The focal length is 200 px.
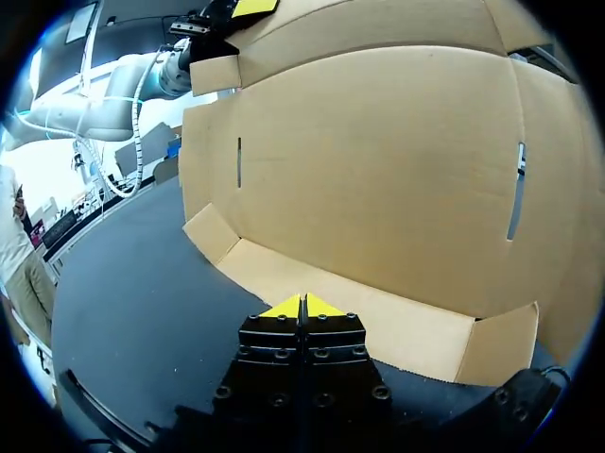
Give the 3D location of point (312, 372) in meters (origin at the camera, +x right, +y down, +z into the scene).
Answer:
(0.003, 0.049, 0.054)

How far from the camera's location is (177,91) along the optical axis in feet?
0.778

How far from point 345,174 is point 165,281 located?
16.6cm

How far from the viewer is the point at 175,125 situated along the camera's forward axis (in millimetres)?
2450

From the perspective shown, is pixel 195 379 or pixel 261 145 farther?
pixel 261 145

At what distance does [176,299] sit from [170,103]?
11.846 feet

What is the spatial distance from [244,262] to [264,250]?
0.022 m

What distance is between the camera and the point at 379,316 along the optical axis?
0.302 feet

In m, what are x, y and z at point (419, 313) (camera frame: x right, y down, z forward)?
(0.063, 0.048, 0.088)

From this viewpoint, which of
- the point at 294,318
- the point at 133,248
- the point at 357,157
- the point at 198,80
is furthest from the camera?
the point at 133,248

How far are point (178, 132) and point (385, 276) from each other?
3557mm

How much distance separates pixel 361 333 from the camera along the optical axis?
7.1cm

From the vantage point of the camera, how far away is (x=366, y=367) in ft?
0.182

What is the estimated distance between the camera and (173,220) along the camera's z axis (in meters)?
0.247

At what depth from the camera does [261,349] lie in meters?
0.069

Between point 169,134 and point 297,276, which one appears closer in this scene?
point 297,276

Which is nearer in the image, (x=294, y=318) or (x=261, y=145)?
(x=294, y=318)

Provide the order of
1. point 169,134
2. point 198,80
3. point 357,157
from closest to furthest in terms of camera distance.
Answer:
1. point 357,157
2. point 198,80
3. point 169,134

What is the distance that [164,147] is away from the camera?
2.156 m

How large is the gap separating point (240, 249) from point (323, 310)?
0.351 feet

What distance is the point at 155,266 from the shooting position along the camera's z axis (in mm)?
156

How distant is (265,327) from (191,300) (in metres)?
0.080

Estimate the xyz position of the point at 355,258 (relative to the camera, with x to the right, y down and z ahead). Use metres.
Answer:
(0.032, 0.019, 0.119)
